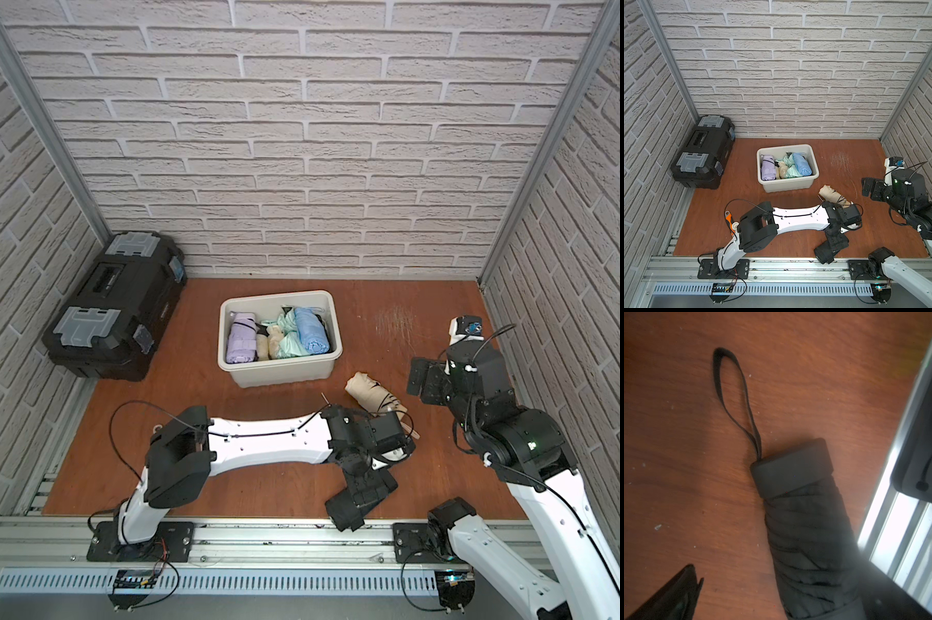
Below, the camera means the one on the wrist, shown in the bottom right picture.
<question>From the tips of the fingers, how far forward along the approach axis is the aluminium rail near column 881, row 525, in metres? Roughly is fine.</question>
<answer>0.05 metres</answer>
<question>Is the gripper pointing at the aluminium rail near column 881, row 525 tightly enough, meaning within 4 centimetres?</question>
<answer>nope</answer>
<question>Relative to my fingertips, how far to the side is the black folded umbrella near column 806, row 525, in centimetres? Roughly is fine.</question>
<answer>right 2 centimetres</answer>
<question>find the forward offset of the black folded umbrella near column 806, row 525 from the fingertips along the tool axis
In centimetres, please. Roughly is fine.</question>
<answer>3 centimetres</answer>
